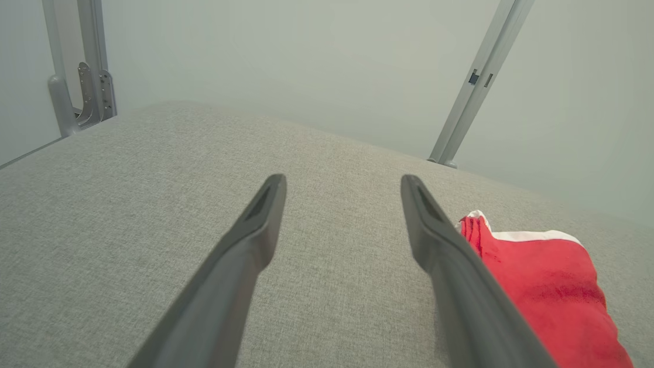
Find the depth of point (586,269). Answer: Approximately 24.1 centimetres.
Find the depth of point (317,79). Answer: Approximately 73.8 centimetres.
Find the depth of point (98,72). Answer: Approximately 78.9 centimetres.
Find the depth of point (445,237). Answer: Approximately 7.5 centimetres.
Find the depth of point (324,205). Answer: Approximately 31.2 centimetres.
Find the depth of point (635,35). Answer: Approximately 58.7 centimetres.
